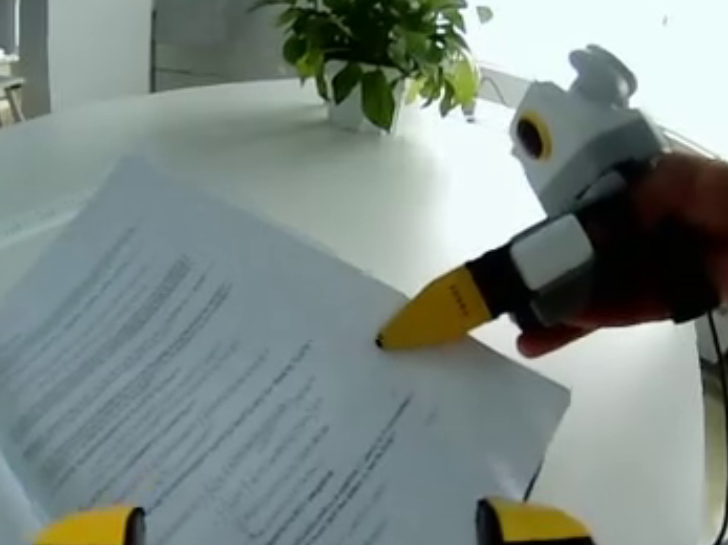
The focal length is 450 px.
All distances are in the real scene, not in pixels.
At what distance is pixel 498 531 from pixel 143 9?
3082mm

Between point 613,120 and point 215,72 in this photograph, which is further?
point 215,72

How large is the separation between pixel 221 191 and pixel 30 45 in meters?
2.66

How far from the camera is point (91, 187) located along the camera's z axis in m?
0.43

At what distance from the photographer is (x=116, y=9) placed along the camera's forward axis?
203.6 cm

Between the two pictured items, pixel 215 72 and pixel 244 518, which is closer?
pixel 244 518

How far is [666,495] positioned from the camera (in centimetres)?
19.7

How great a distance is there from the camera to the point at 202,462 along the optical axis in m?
0.16

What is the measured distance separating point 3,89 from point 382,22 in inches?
82.61

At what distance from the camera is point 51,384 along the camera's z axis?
17.9cm

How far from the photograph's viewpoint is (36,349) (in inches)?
7.67

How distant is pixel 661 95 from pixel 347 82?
1919 mm

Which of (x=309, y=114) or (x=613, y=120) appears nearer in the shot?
(x=613, y=120)

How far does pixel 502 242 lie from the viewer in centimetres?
45.2

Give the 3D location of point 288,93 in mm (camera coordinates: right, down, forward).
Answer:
(-186, -473, 1082)

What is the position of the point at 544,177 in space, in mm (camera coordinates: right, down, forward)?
(99, -52, 223)

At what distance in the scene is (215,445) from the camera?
0.17 m

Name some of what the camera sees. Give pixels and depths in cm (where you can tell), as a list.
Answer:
- potted plant (376, 24): 62.9 cm
- lifted page (219, 390)
